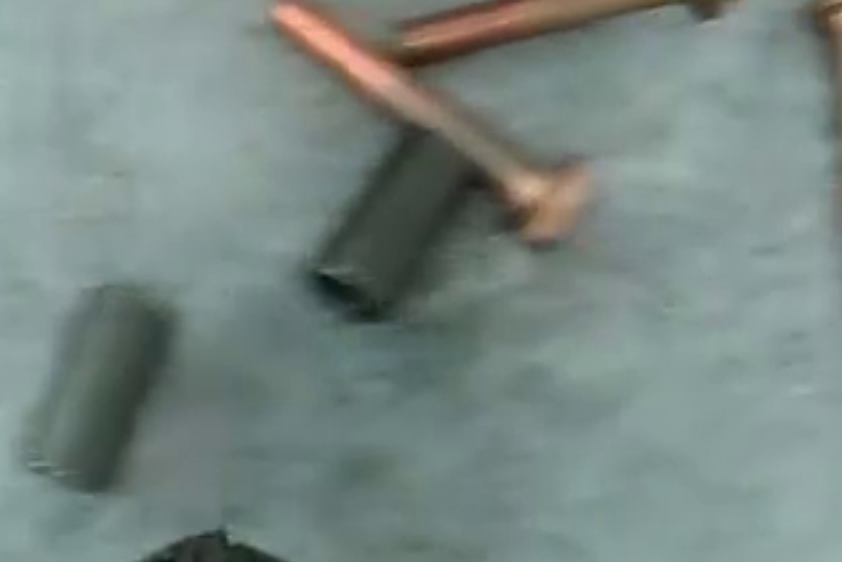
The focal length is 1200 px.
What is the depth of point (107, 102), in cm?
23.7
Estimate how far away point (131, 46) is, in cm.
24.0
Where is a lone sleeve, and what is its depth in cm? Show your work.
Pixel: (99, 387)
Endpoints: (59, 483), (139, 286)
Apparent size = √((139 - 59)² + (483 - 286)²) = 213 px
Real size ≈ 3.7 cm
Distance from the camera = focal length × real size / apparent size = 1200 × 3.7 / 213 = 20.8 cm
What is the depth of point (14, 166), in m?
0.232
